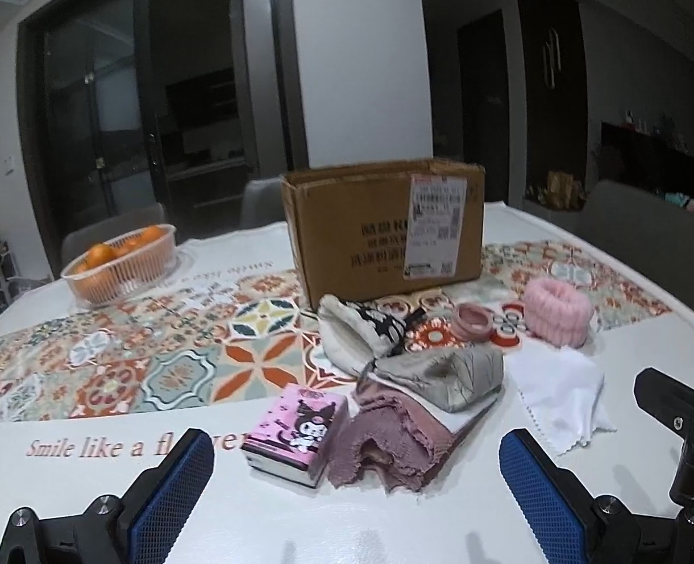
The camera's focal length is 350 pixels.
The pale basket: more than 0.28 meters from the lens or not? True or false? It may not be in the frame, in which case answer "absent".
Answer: true
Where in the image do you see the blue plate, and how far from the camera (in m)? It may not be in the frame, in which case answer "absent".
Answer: absent
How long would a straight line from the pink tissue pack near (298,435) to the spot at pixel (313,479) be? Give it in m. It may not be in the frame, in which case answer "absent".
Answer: They're about 0.031 meters apart.
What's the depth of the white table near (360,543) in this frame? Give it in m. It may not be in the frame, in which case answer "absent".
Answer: It's about 0.162 meters away.
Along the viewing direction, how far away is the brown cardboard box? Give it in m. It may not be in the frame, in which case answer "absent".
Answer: Approximately 0.378 meters.
